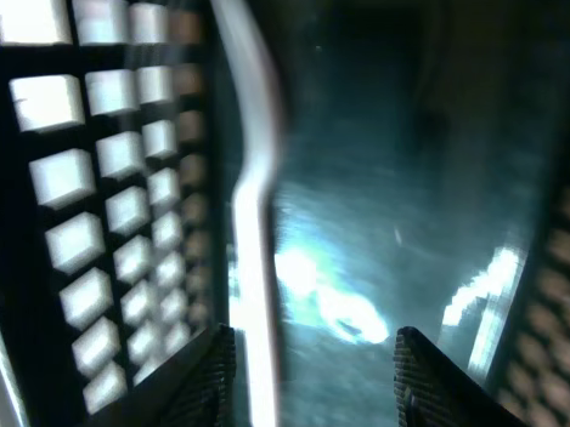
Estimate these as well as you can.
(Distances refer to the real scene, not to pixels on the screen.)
The distance of pixel (351, 78) from pixel (282, 96) is about 2 cm.
Of the two, pixel (423, 188) and pixel (193, 366), the one nearest the camera is pixel (193, 366).
The additional distance from the camera to pixel (351, 78), beyond pixel (156, 379), is 4 cm.
